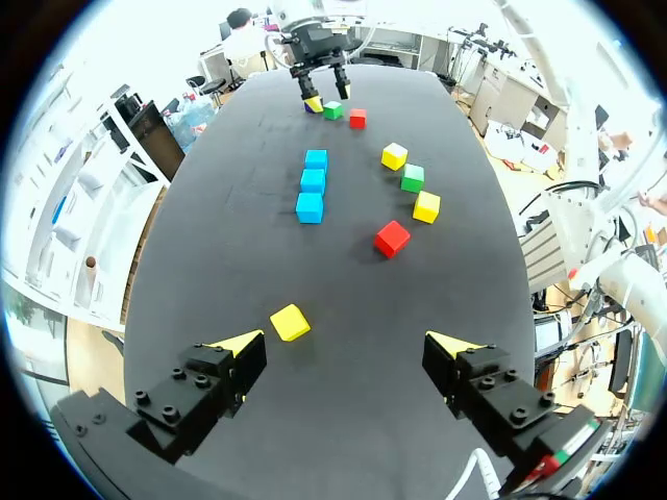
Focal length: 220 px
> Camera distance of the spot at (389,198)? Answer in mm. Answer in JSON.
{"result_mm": 316}
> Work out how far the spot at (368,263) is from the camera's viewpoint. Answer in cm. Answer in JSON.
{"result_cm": 27.6}
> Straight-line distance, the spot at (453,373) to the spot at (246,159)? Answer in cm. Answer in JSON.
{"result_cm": 43.2}
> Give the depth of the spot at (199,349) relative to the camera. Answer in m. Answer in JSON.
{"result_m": 0.069}
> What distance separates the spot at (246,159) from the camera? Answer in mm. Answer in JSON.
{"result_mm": 358}
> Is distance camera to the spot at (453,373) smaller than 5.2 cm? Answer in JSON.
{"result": false}
